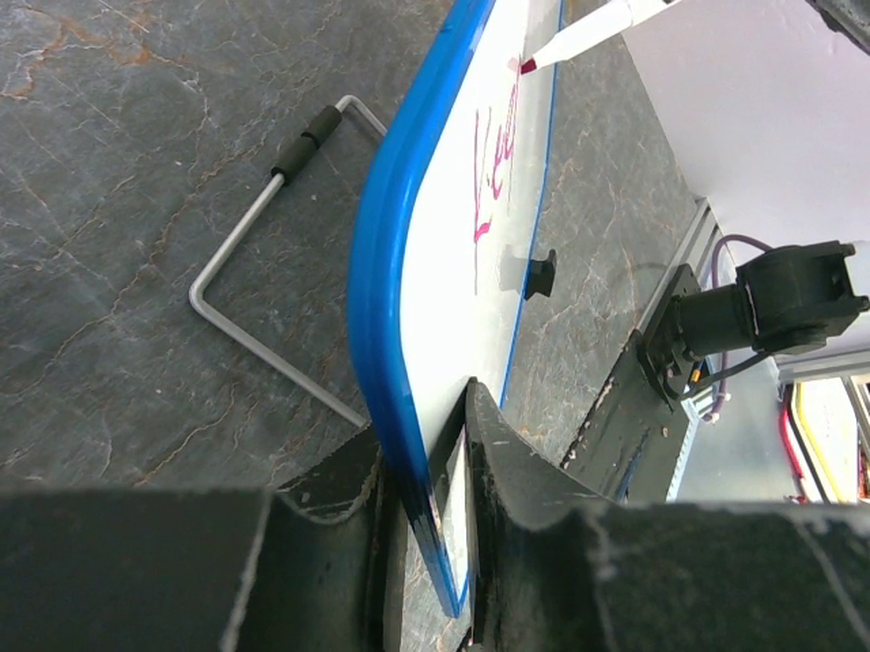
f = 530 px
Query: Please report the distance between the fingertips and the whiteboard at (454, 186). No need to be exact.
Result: roughly 8 centimetres
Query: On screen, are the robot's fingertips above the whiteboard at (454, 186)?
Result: no
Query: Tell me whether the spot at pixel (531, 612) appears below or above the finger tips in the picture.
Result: below
